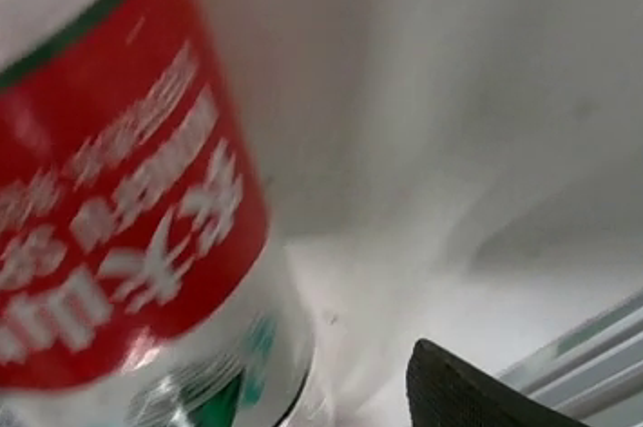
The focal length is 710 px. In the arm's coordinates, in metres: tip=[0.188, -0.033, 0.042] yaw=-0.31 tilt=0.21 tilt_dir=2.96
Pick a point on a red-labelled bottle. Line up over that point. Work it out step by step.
Red-labelled bottle: at (37, 189)
Spot straight below the gripper: (195, 350)
Offset right in the image: about -0.012 m
Offset up in the image: about 0.068 m
Image right, in the arm's axes = (cos(yaw), sin(yaw)) = (cos(-0.31), sin(-0.31)) = (0.952, -0.305)
Image up, in the arm's axes = (-sin(yaw), cos(yaw)) = (0.305, 0.952)
Move = offset right * image right + offset up * image up = -0.012 * (0.952, -0.305) + 0.068 * (0.305, 0.952) = (0.009, 0.068) m
Target = tip + move = (0.188, -0.033) + (0.009, 0.068) = (0.197, 0.035) m
Distance to move = sqrt(0.009^2 + 0.068^2) = 0.069 m
Lined up already (within 0.02 m)? 0.069 >= 0.02, so no
